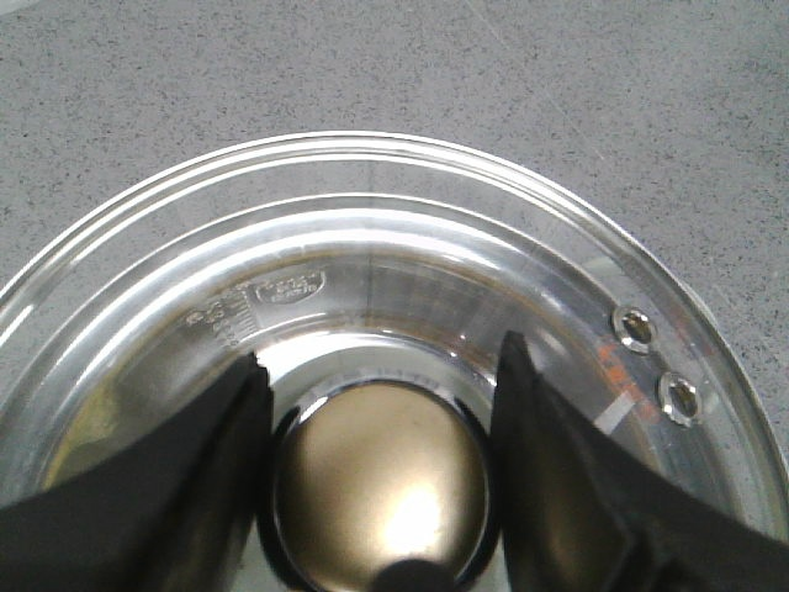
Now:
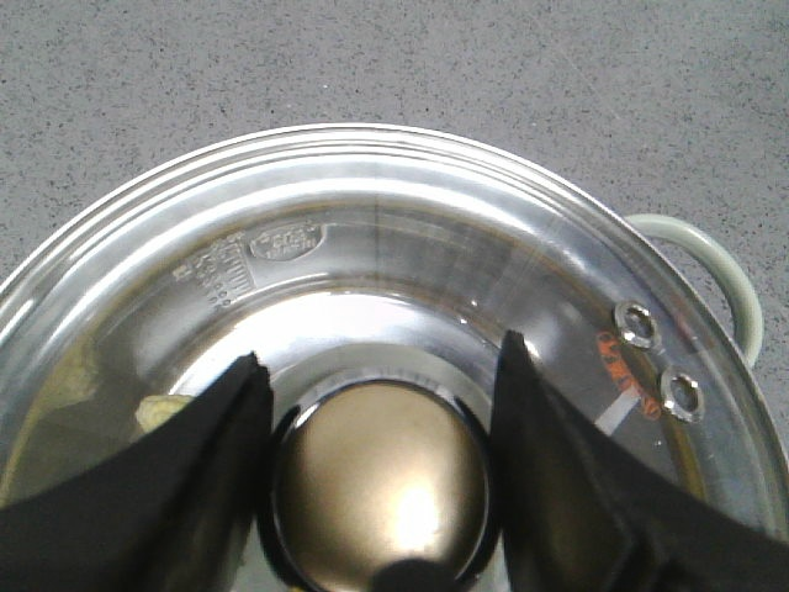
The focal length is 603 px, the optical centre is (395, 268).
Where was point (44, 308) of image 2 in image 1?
[73, 356]
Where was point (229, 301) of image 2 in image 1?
[237, 342]
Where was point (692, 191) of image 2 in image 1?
[674, 226]
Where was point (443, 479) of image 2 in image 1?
moved
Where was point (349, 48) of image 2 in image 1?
[348, 97]
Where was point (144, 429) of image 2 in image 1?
hidden
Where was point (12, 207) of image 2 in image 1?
[34, 254]
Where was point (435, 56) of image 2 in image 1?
[429, 103]
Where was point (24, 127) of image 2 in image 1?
[44, 178]
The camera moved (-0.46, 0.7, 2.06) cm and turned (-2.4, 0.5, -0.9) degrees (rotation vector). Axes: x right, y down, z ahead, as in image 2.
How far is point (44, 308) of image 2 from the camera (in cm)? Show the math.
Same point in image 1: (73, 356)
Lens distortion: small
Corrected for the turn = (73, 356) rotated by (2.4, -0.5, 0.9) degrees = (67, 326)
Disparity in x = 67 - 44 = 23 px
Pixels from centre = 67 - 395 = -328 px
Depth = (focal length * move right - pixels from centre * move ahead) / disparity = (603 * (-0.46) - (-328) * 2.06) / 23 = (-277.38 - (-675.68)) / 23 = 398.3 / 23 = 17.3 cm
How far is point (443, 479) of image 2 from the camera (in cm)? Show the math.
Same point in image 1: it moved, so can't triangulate
Depth by eye: about 10.3 cm
